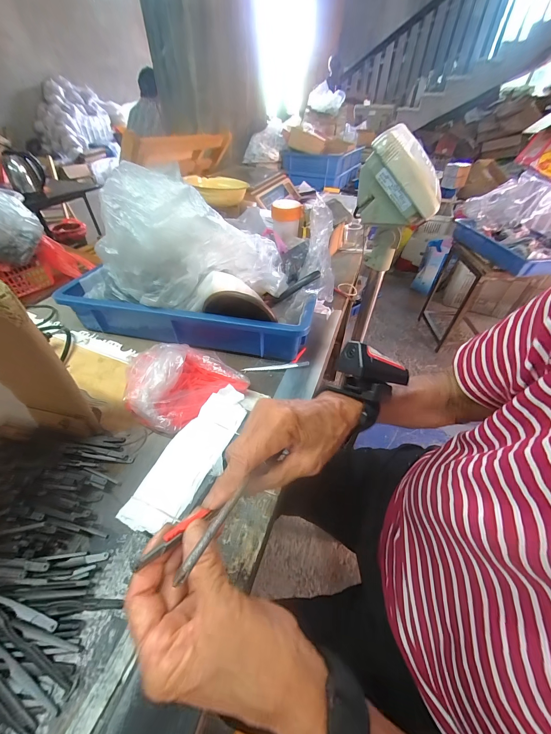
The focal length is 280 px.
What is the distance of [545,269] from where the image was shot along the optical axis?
101.4 centimetres

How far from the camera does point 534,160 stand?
1271mm

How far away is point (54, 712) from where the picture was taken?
0.647 feet

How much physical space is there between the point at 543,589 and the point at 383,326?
1.586 m

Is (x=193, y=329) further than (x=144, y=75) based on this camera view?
No

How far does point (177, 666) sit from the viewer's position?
145 mm

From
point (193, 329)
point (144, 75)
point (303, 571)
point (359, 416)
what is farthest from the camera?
point (144, 75)

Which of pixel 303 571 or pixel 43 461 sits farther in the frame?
pixel 303 571

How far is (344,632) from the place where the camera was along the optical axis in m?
0.300

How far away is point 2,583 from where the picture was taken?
23.1 centimetres

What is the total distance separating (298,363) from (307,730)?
14.03 inches

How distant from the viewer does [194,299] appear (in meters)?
0.421

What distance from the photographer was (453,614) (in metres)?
0.219

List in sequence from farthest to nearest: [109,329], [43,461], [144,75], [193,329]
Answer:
[144,75], [109,329], [193,329], [43,461]

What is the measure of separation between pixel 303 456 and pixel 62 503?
252 millimetres

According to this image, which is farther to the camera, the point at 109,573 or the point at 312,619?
the point at 312,619

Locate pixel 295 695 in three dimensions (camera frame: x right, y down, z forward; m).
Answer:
(0.010, 0.167, 0.141)

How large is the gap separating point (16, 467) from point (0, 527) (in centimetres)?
5.7

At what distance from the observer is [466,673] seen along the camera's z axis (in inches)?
7.76

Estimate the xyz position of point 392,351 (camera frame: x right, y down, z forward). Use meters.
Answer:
(0.625, -0.083, 1.483)

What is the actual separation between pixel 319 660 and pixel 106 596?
19.2 centimetres

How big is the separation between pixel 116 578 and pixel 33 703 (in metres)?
0.077

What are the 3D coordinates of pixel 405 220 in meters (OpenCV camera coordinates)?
(0.239, -0.269, 0.510)
